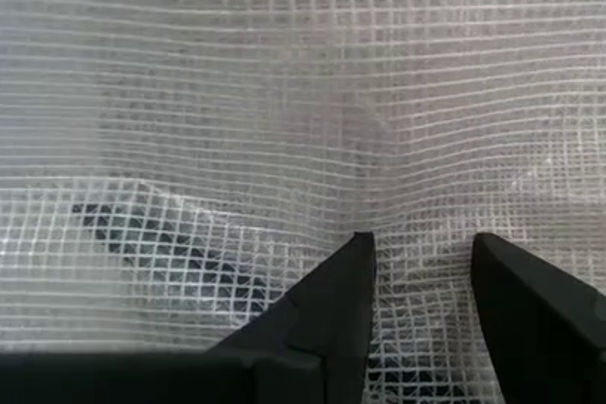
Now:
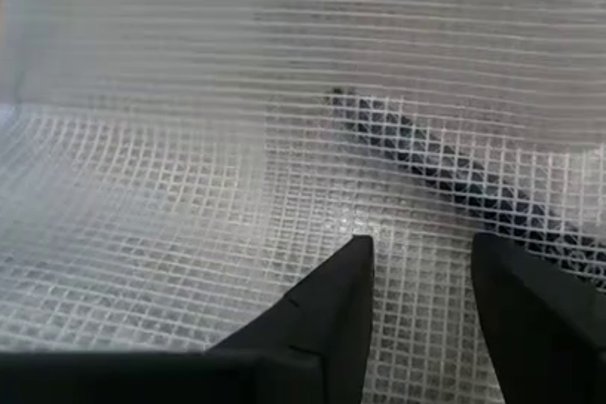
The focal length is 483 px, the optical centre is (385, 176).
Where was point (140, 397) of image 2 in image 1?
on the gripper
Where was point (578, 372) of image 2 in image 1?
on the gripper
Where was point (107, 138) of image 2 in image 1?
out of view
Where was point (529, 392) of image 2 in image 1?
on the gripper
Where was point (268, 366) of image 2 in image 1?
on the gripper
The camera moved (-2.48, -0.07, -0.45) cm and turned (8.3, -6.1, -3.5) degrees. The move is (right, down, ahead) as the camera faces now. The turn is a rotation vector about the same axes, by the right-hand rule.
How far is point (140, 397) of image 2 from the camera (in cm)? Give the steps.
Same point in image 1: it moves with the camera, so can't triangulate
Estimated depth ≈ 3.4 cm
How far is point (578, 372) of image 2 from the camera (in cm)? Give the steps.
Same point in image 1: it moves with the camera, so can't triangulate
Estimated depth ≈ 6.2 cm
